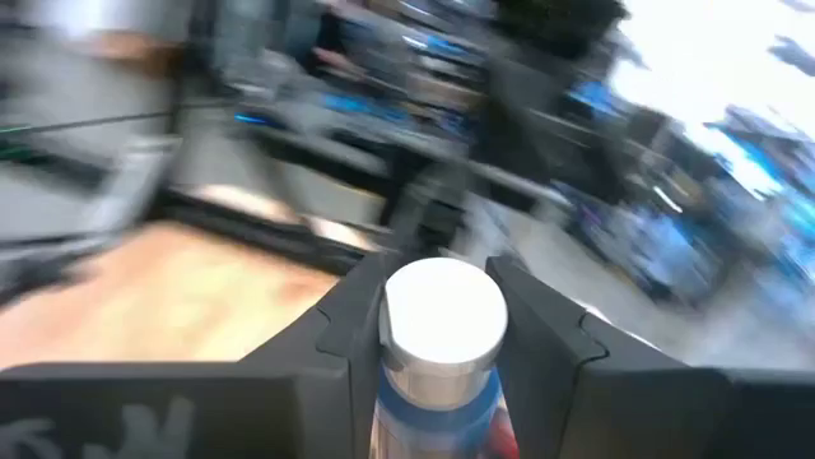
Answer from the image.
Tell me the distance from the viewpoint to the white cap at x=446, y=298. Measure in cm. Number only.
=> 8.7
Estimate the vertical offset, in the gripper's frame, from the end-effector axis to the white cap at x=446, y=298. Measure in cm.
=> up: 1.2
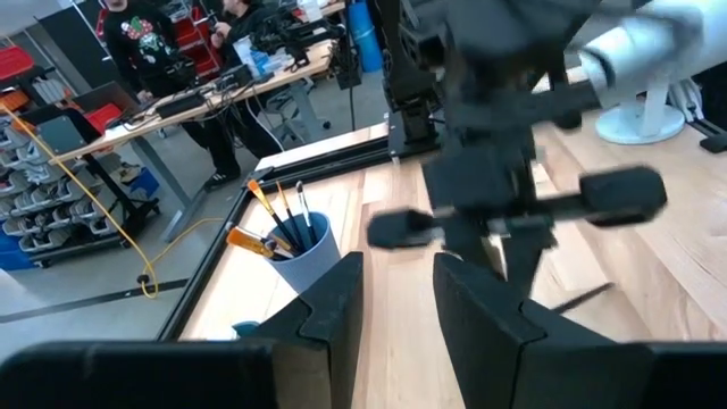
Tell me the distance from the viewpoint to the cup at x=303, y=268. Measure in cm. Number only.
=> 38.0
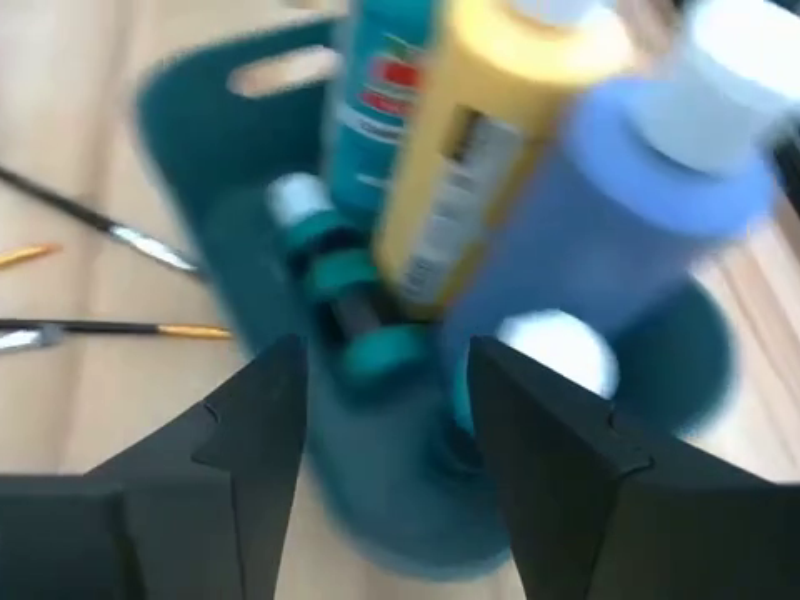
Tell me the distance from the viewpoint to the teal bin at x=225, y=140. Measure in cm. Number only.
=> 24.4
